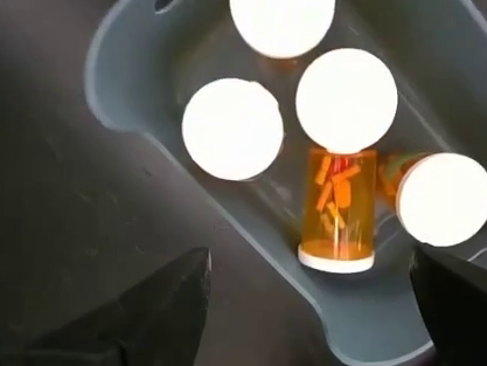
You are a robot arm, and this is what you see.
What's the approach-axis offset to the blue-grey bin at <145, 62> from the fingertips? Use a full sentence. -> Depth-wise, along the approach, the blue-grey bin at <145, 62> lies in front of the fingers by 104 millimetres.
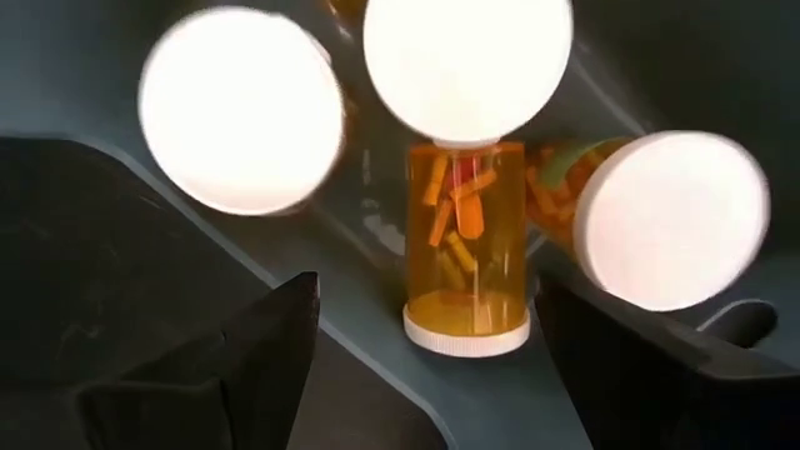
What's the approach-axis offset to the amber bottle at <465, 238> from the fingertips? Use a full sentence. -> Depth-wise, along the approach, the amber bottle at <465, 238> lies in front of the fingers by 29 millimetres.
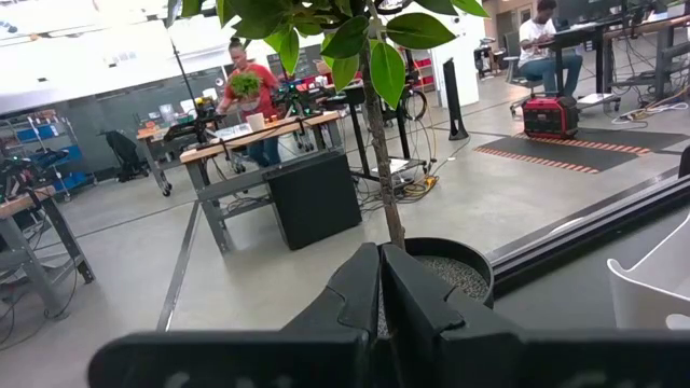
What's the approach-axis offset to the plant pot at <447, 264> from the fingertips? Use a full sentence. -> Depth-wise, along the approach, the plant pot at <447, 264> lies in front of the fingers by 141 millimetres.
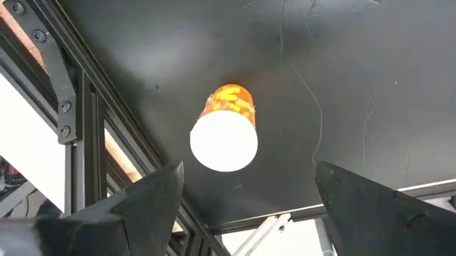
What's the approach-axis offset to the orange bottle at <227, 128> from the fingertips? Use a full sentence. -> Depth-wise, along the approach, the orange bottle at <227, 128> lies in front of the fingers by 39 millimetres.
